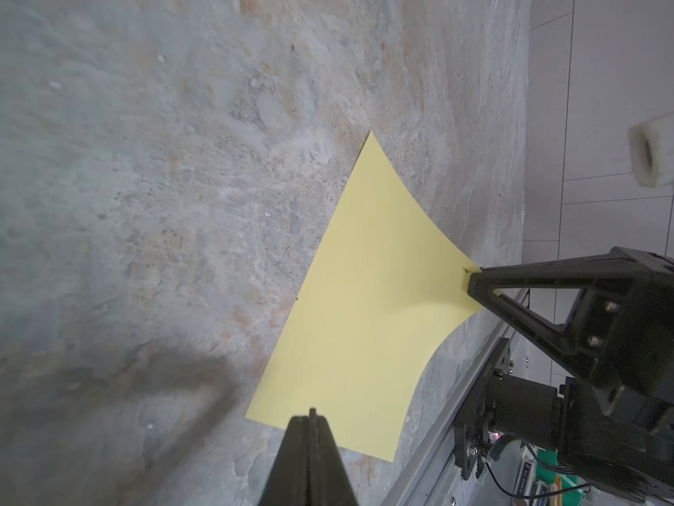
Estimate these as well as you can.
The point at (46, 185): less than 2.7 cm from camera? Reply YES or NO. NO
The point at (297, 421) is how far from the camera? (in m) ~0.088 m
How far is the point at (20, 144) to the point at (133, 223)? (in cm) ~2.6 cm
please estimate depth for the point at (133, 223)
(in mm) ~73 mm
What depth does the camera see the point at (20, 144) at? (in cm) ~5.7 cm
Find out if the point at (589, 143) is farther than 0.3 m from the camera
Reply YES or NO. YES
